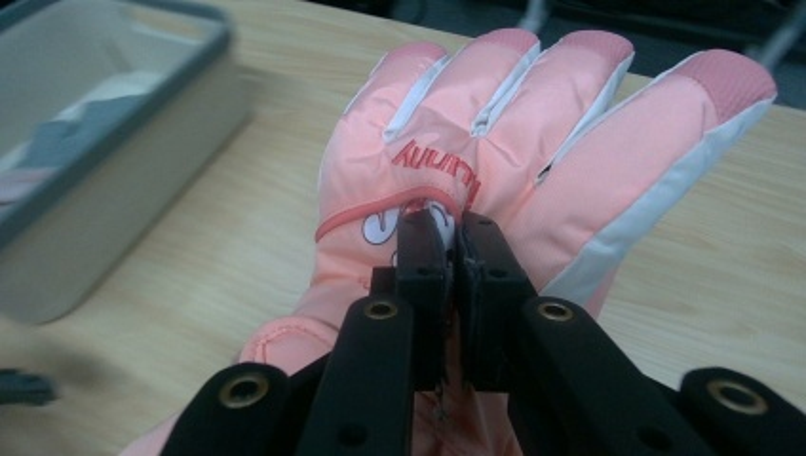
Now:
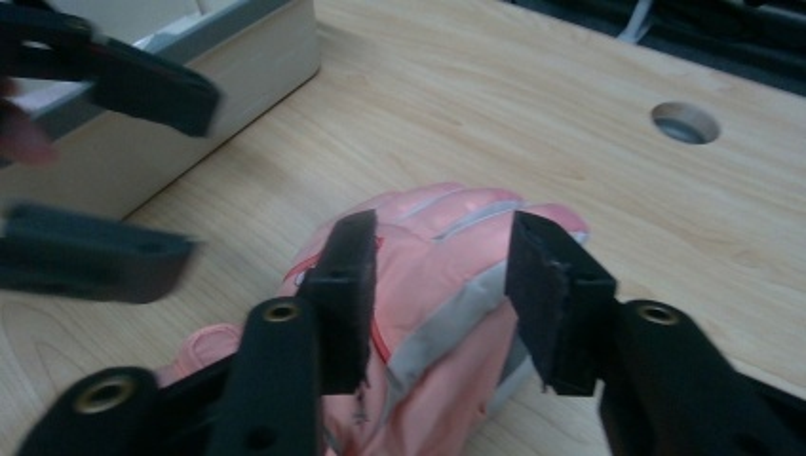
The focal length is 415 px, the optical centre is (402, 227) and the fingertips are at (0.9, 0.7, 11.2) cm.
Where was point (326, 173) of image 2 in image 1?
[278, 211]
